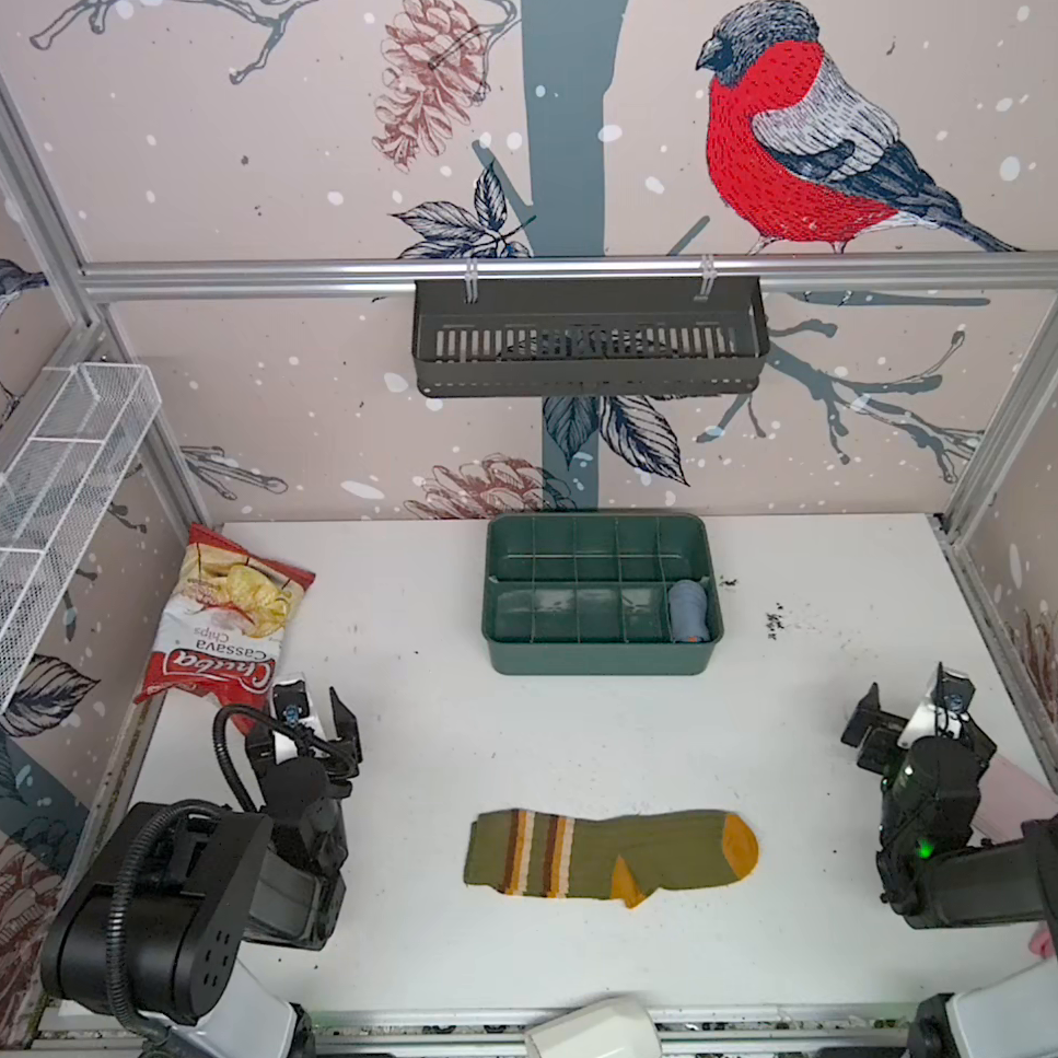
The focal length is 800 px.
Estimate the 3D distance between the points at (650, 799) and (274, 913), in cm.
47.1
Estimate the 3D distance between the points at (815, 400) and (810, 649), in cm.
34.7
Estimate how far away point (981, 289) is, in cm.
98.7
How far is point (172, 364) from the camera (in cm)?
105.2
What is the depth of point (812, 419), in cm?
113.8
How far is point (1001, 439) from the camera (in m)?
1.126
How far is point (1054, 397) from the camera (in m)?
1.042
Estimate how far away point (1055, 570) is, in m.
1.091
